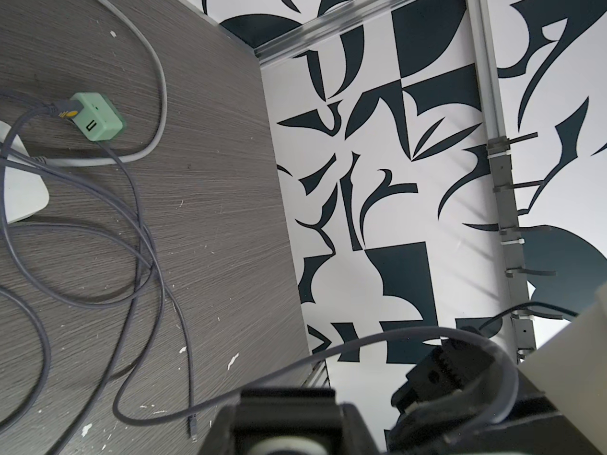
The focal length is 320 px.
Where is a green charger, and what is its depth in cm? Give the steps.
Position in the image: (99, 121)
Opposite edges: (79, 128), (110, 102)
Size in the image = sqrt((110 - 79)^2 + (128 - 102)^2) = 40 px
True size ≈ 4.3 cm
Depth = focal length * true size / size in the image = 320 * 4.3 / 40 = 34.4 cm
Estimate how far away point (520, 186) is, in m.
0.59
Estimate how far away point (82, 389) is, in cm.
31.5
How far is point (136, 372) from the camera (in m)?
0.37
